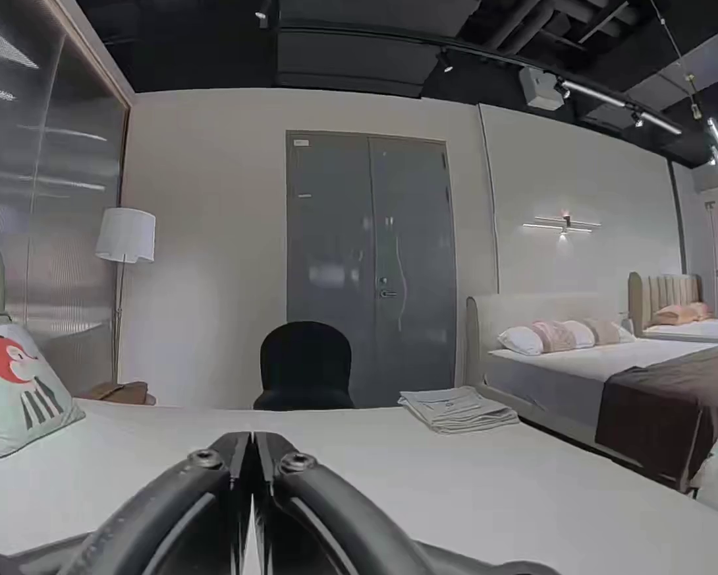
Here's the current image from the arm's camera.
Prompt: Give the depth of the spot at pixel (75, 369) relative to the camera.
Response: 178 centimeters

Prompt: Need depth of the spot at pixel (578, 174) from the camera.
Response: 365 centimeters

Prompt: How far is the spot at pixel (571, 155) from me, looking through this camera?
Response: 365 centimeters

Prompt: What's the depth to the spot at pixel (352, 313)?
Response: 296 centimeters

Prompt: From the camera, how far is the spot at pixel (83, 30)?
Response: 151 centimeters

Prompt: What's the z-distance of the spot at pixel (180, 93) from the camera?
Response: 267 centimeters

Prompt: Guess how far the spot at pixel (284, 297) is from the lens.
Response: 281 centimeters

